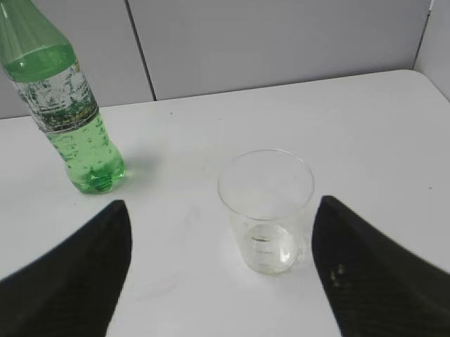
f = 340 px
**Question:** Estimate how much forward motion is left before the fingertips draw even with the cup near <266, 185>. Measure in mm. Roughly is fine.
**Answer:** 204 mm

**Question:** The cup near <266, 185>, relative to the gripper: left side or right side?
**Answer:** Right

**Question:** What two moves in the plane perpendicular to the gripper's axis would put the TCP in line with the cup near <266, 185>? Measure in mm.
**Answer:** 47 mm to the right; 99 mm down

